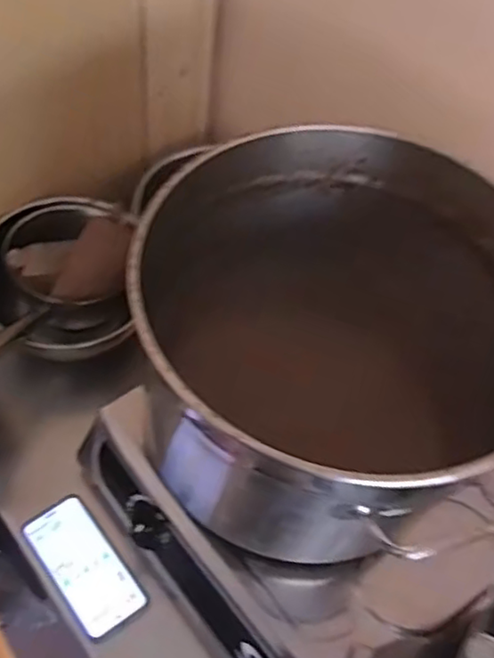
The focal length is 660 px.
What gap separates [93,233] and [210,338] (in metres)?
0.247

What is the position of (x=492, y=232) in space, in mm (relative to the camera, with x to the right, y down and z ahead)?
(228, -84, 686)

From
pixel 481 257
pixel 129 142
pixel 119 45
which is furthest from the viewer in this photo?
pixel 129 142

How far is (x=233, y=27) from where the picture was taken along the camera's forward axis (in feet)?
3.215

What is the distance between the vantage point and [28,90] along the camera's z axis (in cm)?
82.7

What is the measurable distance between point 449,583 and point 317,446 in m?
0.206

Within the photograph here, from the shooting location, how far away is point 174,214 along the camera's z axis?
2.254ft

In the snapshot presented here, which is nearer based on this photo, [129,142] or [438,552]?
[438,552]

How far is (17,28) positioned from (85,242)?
0.251 meters

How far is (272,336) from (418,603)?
0.340 meters

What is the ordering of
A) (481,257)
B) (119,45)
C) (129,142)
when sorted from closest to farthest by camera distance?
(481,257) < (119,45) < (129,142)

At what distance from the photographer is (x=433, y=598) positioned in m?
0.736

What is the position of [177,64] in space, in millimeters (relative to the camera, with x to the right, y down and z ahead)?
(-103, -360, 977)

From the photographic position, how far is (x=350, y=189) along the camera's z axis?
0.709m

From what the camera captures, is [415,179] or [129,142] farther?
[129,142]

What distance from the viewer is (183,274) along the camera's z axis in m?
0.713

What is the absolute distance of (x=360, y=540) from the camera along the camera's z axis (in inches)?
29.87

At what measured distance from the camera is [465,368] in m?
0.717

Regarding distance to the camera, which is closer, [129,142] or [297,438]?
[297,438]

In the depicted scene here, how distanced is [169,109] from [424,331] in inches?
20.62

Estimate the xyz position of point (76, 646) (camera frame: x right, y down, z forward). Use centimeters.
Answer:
(-19.2, 36.4, 69.8)

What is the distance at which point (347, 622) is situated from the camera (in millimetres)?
748

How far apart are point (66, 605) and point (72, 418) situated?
0.288 m
